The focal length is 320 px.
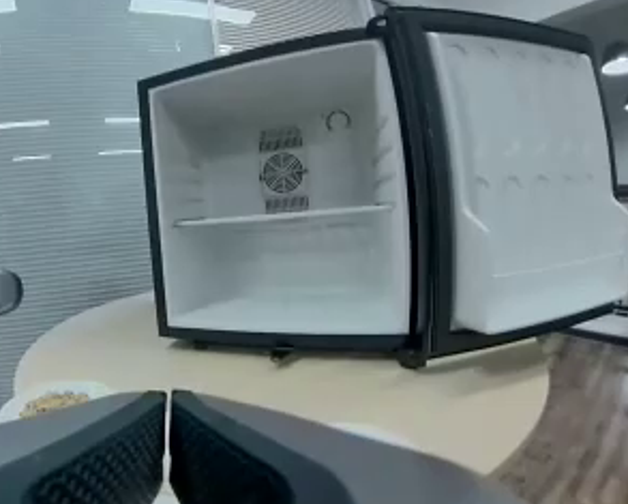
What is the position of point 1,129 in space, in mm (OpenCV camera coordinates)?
(-1068, -456, 734)

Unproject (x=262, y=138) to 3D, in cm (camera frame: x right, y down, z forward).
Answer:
(-9.9, -24.3, 67.4)

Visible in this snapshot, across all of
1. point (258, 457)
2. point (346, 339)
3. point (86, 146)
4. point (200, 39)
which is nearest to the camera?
point (258, 457)

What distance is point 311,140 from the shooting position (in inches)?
26.48

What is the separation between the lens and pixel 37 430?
0.178 feet

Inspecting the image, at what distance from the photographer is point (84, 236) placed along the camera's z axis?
974 millimetres

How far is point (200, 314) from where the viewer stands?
55.0 centimetres

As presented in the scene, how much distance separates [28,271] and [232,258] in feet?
2.694

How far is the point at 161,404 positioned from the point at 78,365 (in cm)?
50.9

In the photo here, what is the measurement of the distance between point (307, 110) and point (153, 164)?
34.4cm

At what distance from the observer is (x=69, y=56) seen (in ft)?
2.883

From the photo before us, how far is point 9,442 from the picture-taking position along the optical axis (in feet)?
0.149

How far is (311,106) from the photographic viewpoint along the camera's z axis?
2.106ft

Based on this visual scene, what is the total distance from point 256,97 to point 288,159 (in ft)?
0.491

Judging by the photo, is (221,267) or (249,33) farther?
(249,33)

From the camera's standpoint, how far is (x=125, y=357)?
1.604ft

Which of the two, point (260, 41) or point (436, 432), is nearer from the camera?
point (436, 432)

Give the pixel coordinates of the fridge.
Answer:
[292, 209]
